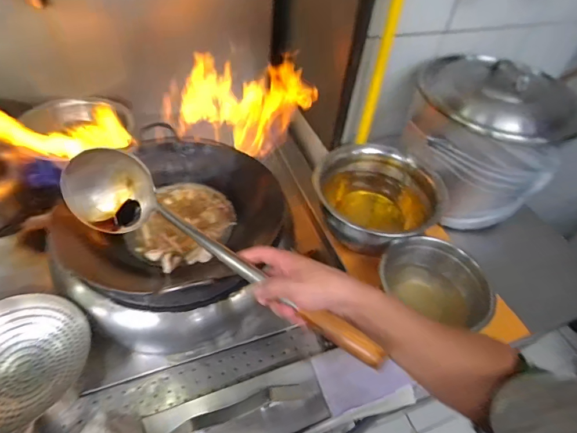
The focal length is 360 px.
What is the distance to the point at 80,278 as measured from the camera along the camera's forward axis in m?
0.679

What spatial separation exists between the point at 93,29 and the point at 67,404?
0.943 meters

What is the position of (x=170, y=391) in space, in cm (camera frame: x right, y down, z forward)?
(-21.7, 32.3, 66.2)

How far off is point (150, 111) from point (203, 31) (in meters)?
0.301

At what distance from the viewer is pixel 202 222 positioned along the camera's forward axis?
2.599 feet

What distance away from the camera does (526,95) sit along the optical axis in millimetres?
702

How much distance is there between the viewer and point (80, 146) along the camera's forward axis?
30.63 inches

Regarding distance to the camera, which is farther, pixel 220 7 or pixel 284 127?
pixel 220 7

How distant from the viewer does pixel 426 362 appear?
0.410 meters

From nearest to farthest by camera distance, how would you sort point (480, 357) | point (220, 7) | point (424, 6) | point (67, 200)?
point (480, 357)
point (67, 200)
point (424, 6)
point (220, 7)

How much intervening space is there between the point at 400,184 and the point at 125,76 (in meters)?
0.880

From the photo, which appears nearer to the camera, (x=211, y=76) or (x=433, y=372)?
(x=433, y=372)

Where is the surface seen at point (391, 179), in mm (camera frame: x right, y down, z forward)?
(254, -91, 886)

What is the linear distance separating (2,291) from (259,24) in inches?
38.14

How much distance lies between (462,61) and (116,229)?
2.715ft

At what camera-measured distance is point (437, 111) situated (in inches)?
28.71

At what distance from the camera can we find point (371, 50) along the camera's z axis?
78.9 centimetres

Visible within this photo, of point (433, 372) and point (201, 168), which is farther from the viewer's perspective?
point (201, 168)

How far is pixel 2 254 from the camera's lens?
83.3 cm

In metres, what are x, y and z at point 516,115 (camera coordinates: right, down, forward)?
(0.459, -0.203, 0.722)

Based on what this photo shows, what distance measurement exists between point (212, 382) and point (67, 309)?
0.305m

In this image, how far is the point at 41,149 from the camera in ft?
2.426

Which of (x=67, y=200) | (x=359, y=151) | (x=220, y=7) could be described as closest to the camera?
(x=67, y=200)
